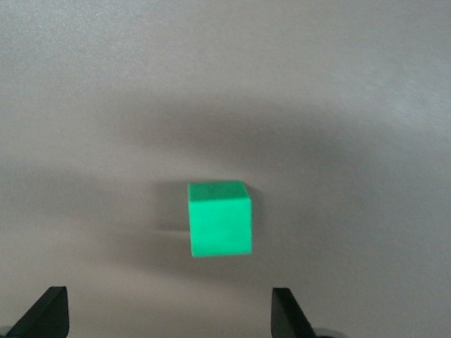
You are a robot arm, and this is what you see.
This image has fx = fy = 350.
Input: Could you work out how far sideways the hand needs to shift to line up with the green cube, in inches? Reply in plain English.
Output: 1.0 inches to the right.
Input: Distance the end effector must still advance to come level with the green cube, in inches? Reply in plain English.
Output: 1.0 inches.
